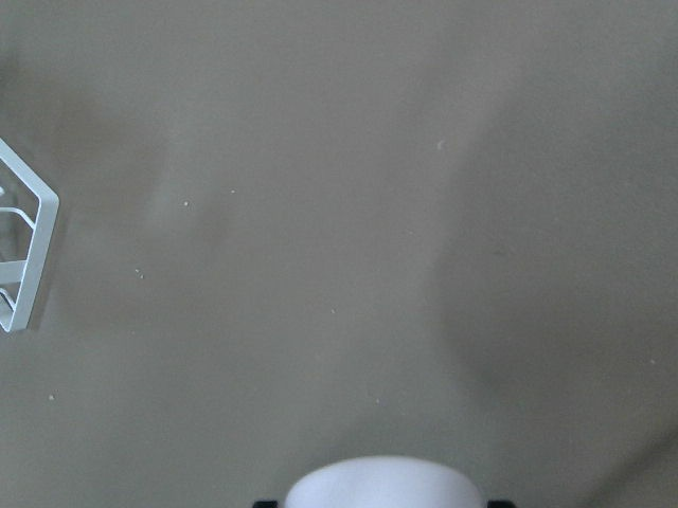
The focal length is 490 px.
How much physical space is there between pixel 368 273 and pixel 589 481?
12.4 centimetres

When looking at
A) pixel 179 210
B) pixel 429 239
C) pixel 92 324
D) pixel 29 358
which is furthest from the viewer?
pixel 29 358

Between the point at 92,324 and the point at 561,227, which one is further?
the point at 92,324

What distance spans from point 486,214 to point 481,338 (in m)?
0.053

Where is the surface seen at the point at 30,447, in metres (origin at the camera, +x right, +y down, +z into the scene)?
(-0.275, 0.173, 0.432)

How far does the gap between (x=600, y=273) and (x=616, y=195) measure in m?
0.029

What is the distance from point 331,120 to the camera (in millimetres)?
237

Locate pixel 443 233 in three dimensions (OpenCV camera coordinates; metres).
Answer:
(0.045, -0.008, 0.214)

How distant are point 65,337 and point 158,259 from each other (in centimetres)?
13.5

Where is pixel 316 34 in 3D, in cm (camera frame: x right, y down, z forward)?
(-1.2, -10.6, 23.7)

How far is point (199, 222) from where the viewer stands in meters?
0.292

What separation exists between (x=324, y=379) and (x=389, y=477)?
4.78 inches

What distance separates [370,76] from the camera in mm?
224

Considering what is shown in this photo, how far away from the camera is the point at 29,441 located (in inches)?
17.03

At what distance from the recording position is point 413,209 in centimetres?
22.0

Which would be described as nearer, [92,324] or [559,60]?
[559,60]

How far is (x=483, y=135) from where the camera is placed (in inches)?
7.89

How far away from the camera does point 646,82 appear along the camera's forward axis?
0.170 m

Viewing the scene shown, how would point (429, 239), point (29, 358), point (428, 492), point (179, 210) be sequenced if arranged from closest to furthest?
point (428, 492) → point (429, 239) → point (179, 210) → point (29, 358)

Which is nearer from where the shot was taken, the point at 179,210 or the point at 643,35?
the point at 643,35

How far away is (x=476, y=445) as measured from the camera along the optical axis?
0.215 metres

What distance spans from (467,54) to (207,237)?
0.174m

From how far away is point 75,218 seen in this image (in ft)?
1.181
